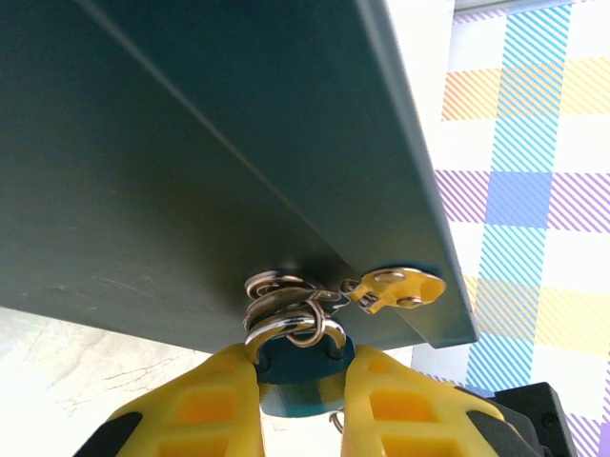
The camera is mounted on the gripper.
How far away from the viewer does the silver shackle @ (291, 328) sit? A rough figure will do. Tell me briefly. The camera is separated from the silver shackle @ (291, 328) by 7 cm.
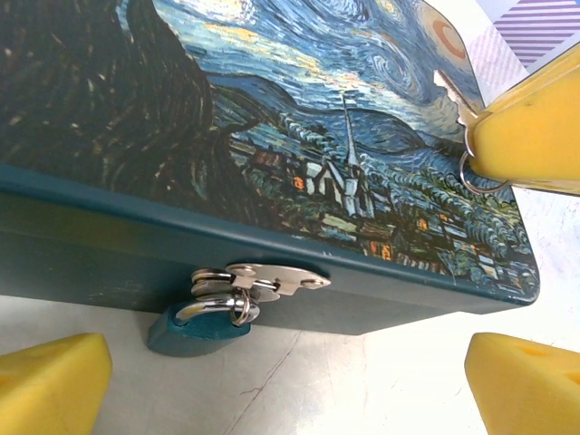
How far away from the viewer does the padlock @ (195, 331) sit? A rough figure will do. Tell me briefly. The camera is separated from the padlock @ (195, 331) by 10 cm.
